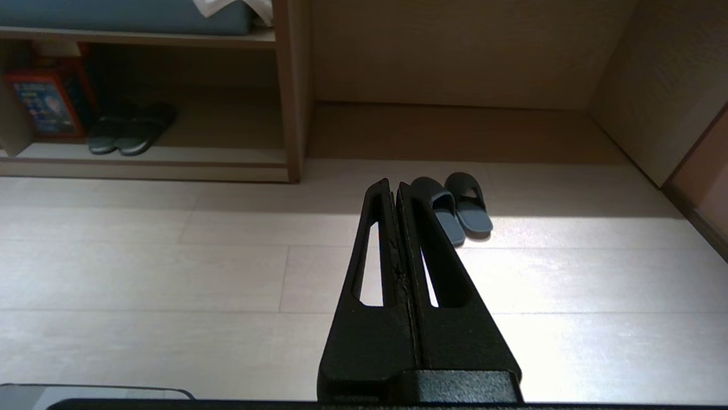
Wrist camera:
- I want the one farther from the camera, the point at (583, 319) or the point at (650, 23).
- The point at (650, 23) lies farther out.
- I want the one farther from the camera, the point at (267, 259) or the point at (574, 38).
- The point at (574, 38) lies farther out.
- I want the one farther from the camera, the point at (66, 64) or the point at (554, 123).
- The point at (554, 123) lies farther out.
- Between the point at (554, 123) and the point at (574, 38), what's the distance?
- The distance is about 31.7 cm.
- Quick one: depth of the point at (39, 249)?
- Approximately 90.8 cm.
